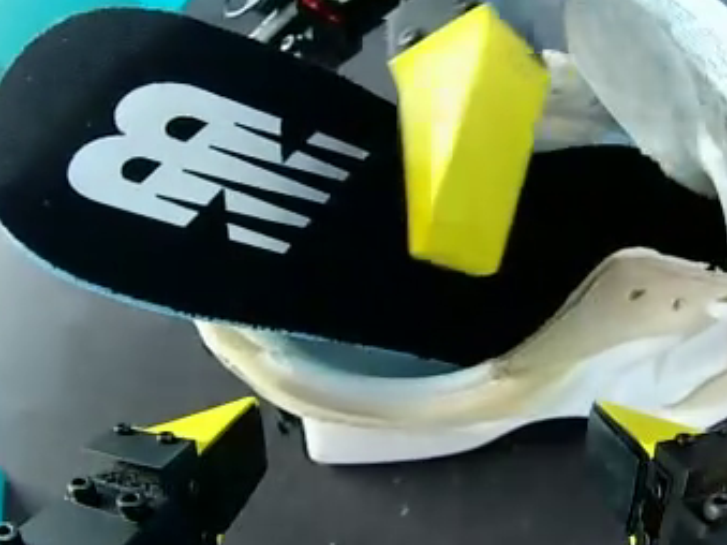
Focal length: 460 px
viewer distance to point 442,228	7.4 centimeters.
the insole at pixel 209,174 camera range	7.7 centimeters.
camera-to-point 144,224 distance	6.9 centimeters.
